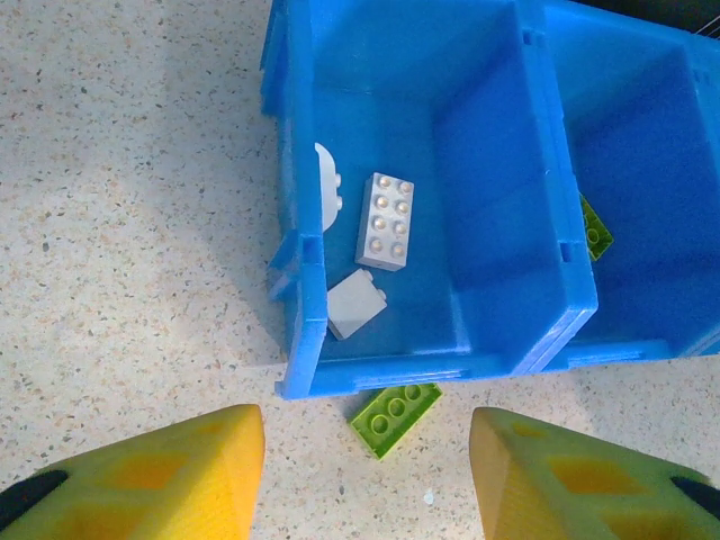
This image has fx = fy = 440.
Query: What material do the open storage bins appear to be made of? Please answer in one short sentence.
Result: The storage bins appear to be made of plastic.
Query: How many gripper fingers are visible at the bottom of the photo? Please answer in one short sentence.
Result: Two gripper fingers are visible.
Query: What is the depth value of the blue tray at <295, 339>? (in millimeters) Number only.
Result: 199
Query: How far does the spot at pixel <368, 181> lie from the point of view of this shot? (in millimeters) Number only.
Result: 319
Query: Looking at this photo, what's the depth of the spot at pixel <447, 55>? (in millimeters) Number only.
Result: 309
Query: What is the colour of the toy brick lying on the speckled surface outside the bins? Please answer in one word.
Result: Green
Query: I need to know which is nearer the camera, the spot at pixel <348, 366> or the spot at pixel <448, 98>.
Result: spot at pixel <348, 366>
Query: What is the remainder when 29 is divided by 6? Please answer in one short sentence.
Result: The remainder is 5.
